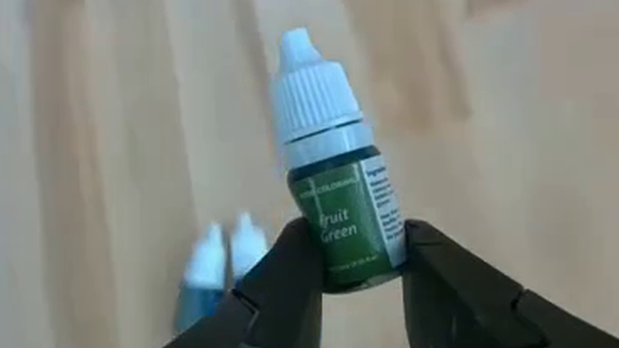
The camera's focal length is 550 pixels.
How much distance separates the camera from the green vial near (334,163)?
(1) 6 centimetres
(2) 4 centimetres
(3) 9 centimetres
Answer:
(3)
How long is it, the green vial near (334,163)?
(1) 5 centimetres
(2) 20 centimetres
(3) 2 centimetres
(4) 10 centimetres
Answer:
(1)
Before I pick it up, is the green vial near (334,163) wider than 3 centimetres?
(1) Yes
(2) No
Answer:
(2)
